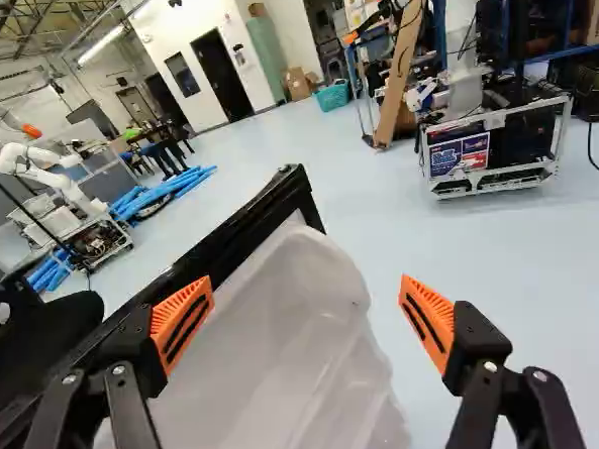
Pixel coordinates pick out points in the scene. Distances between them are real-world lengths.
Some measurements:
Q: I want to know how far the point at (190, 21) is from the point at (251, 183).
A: The distance is about 6045 millimetres.
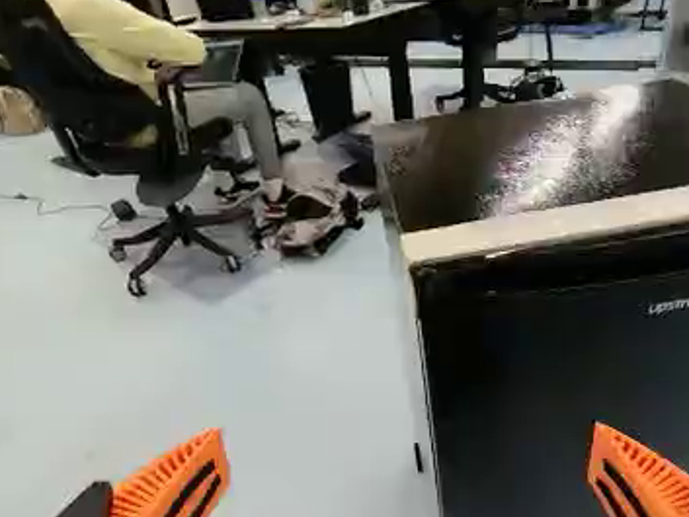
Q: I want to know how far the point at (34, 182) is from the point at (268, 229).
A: The distance is about 2379 millimetres.
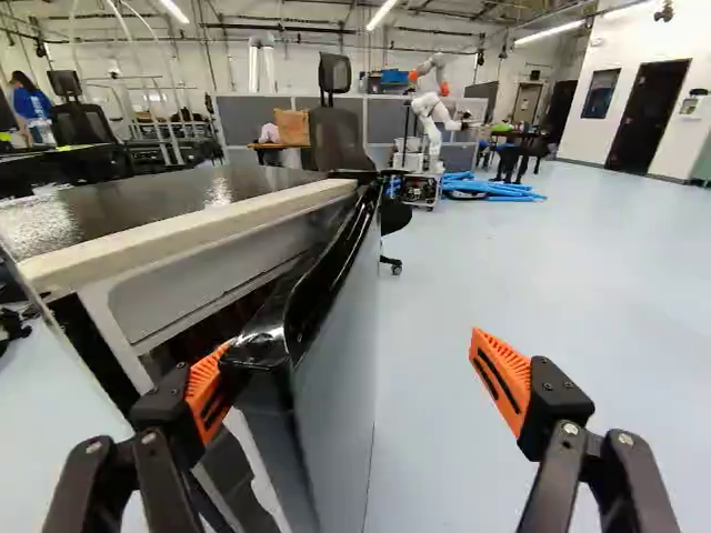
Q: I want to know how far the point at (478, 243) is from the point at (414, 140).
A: The distance is about 1649 millimetres.
